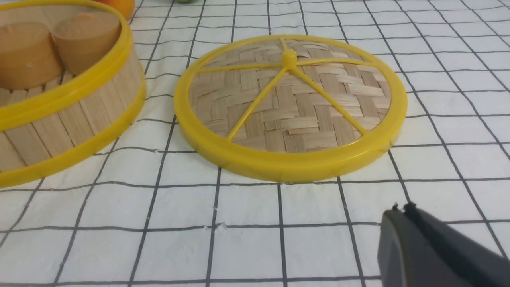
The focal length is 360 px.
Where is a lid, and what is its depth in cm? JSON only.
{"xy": [296, 122], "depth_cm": 29.5}
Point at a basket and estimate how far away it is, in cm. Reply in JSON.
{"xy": [66, 116], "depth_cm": 28.3}
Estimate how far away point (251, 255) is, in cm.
24.0
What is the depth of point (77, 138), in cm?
29.9
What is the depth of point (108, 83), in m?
0.305
